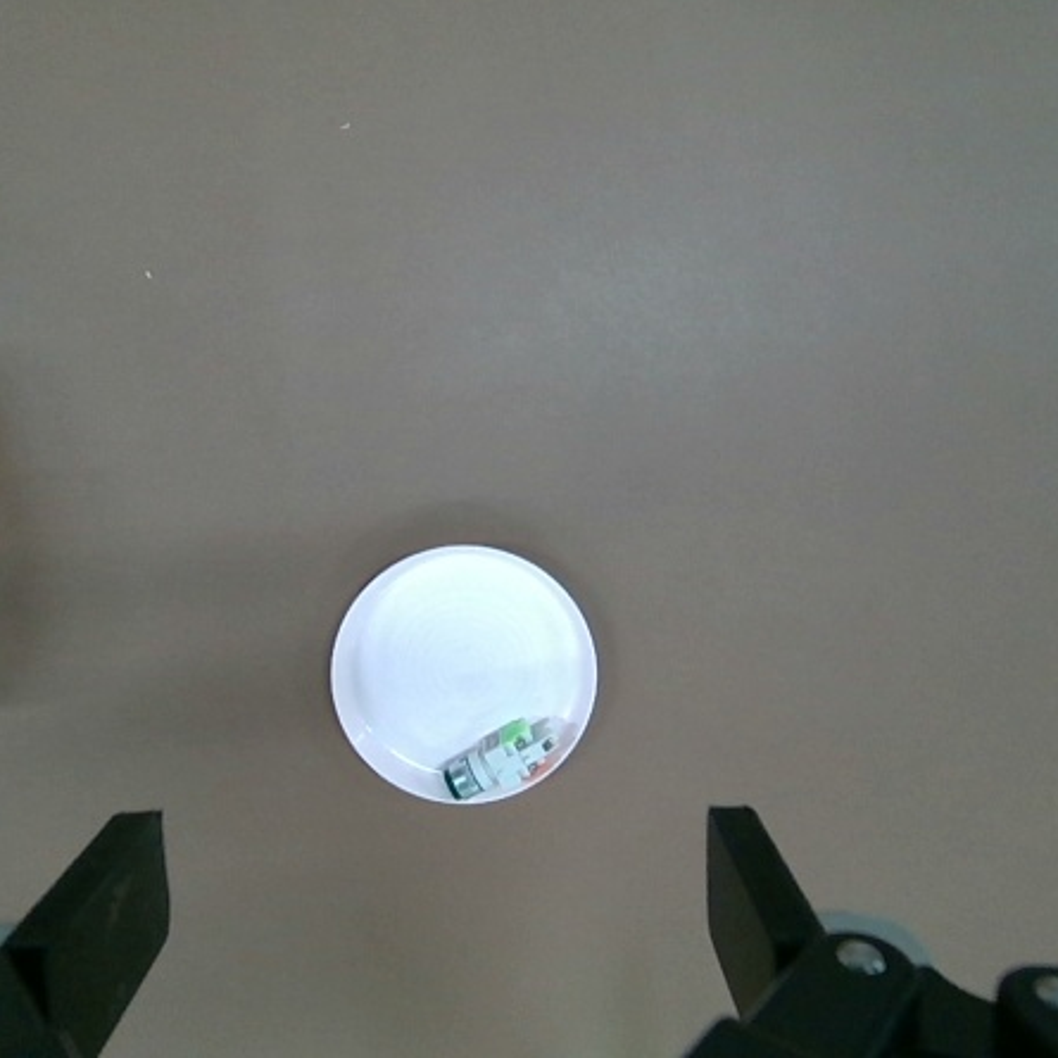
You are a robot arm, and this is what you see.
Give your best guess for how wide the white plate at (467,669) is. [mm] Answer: 187 mm.
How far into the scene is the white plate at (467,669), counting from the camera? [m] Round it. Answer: 0.65 m.
